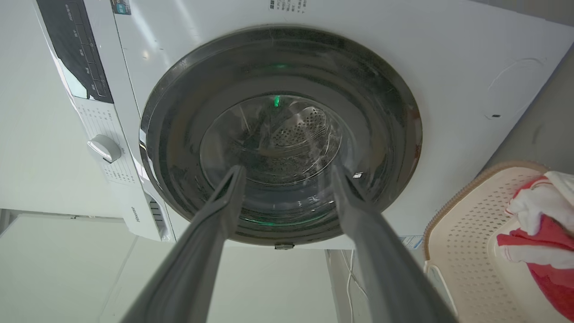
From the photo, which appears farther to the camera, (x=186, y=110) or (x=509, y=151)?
(x=509, y=151)

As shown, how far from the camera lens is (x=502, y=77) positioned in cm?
38.0

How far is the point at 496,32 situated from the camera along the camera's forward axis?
1.103ft

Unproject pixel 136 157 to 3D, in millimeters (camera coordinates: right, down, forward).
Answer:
(-298, -6, 443)

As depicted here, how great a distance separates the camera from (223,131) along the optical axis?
40.3 cm

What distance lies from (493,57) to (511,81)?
74mm

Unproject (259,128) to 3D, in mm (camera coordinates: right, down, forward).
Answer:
(-48, -62, 430)

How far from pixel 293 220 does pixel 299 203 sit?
0.141ft

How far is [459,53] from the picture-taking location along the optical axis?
35.1cm

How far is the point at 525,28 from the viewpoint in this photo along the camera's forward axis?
336 mm

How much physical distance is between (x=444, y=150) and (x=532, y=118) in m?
0.17

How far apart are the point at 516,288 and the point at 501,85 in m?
0.40

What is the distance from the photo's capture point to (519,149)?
0.43 metres

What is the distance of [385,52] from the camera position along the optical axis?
336 millimetres

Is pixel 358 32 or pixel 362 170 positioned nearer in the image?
pixel 358 32

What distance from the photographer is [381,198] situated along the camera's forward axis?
0.46 metres

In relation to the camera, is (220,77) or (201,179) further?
(201,179)
